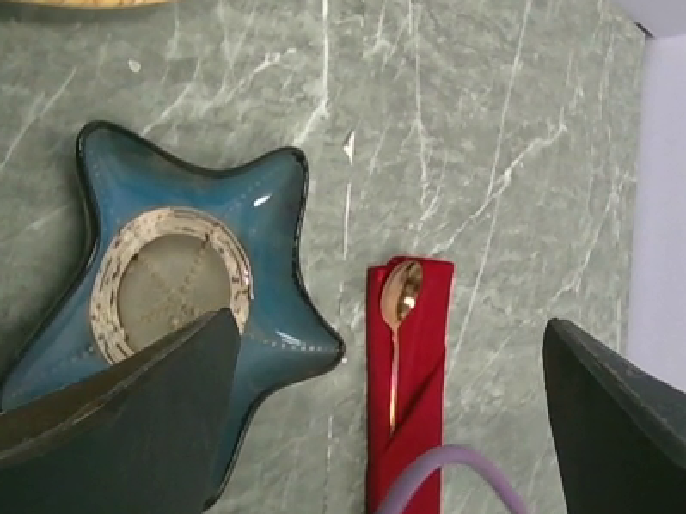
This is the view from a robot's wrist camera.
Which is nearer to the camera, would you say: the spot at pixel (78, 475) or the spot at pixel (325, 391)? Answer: the spot at pixel (78, 475)
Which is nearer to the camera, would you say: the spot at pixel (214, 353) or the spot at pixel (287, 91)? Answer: the spot at pixel (214, 353)
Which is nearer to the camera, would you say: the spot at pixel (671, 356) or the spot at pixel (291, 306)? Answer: the spot at pixel (291, 306)
